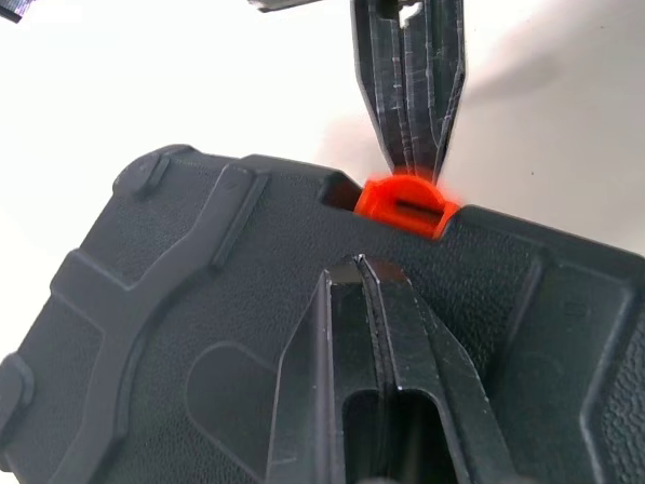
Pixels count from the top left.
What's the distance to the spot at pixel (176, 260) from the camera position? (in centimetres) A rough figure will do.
13cm
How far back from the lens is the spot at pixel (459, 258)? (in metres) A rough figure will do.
0.10m
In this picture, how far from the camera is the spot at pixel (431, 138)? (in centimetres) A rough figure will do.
12cm
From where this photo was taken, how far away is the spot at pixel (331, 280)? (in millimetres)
85mm
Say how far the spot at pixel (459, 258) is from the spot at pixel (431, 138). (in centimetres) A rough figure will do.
4cm
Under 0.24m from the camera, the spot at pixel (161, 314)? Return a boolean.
true
